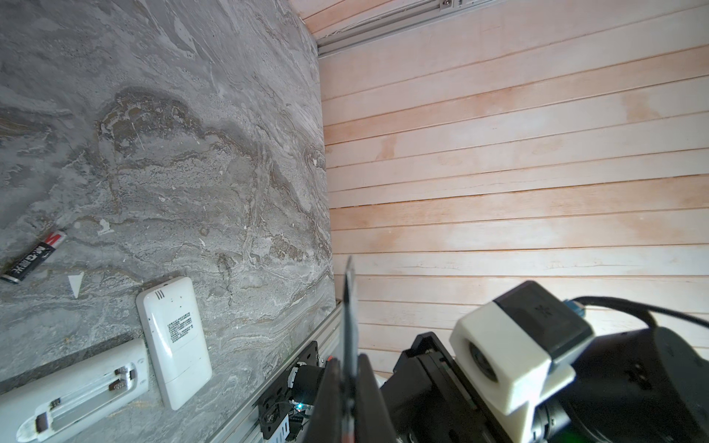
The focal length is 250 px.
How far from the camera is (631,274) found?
0.57 metres

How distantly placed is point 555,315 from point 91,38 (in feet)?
1.31

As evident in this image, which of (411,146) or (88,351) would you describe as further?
(411,146)

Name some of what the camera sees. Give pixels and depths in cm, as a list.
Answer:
- open remote (58, 383): 18.7 cm

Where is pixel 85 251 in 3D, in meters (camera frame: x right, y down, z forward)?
(-0.230, 0.019, 0.218)

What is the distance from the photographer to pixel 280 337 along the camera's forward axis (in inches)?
18.66

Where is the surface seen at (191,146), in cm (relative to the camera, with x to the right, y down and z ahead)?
(-19.8, -9.9, 31.7)

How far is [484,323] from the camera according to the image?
109 mm

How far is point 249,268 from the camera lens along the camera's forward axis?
0.40 metres

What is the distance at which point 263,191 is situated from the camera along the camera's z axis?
44.6cm

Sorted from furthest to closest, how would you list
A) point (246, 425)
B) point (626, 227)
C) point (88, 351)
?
point (626, 227)
point (246, 425)
point (88, 351)

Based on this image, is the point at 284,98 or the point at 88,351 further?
the point at 284,98

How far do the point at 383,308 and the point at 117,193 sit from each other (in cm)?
68.2

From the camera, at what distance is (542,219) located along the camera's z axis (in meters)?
0.61

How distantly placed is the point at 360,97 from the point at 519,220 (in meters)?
0.53

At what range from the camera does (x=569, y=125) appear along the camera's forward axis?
1.892 feet

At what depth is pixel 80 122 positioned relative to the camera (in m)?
0.22

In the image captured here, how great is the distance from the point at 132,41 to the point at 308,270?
451mm
